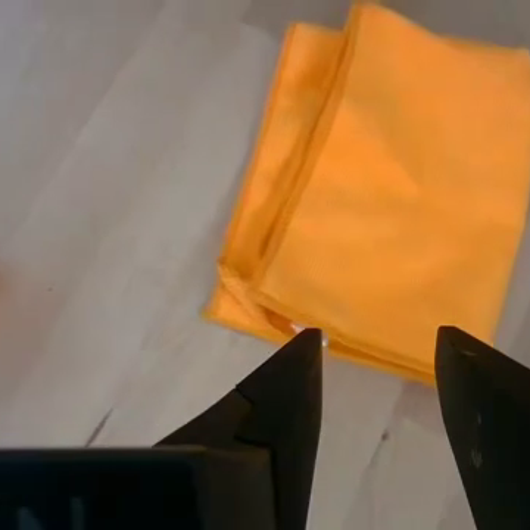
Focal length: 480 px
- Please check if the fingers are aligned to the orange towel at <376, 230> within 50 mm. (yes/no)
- yes
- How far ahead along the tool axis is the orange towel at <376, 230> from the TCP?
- 171 mm
